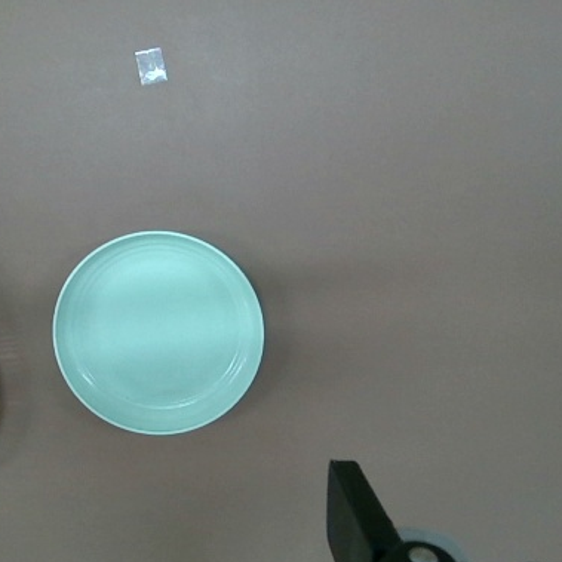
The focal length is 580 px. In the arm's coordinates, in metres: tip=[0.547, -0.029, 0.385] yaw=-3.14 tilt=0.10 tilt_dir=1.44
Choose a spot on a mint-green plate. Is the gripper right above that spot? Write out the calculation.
Mint-green plate: at (157, 332)
Going straight down, the gripper lands at: (190, 247)
Offset right in the image ~ -0.033 m
Offset up in the image ~ -0.085 m
Image right, in the arm's axes = (cos(yaw), sin(yaw)) = (cos(-3.14), sin(-3.14)) = (-1.000, -0.002)
Image up, in the arm's axes = (-sin(yaw), cos(yaw)) = (0.002, -1.000)
Move = offset right * image right + offset up * image up = -0.033 * (-1.000, -0.002) + (-0.085) * (0.002, -1.000) = (0.033, 0.085) m
Target = tip + move = (0.547, -0.029) + (0.033, 0.085) = (0.580, 0.056) m
Distance to move = sqrt(0.033**2 + 0.085**2) = 0.091 m
Lined up (within 0.02 m)? 0.091 >= 0.02, so no
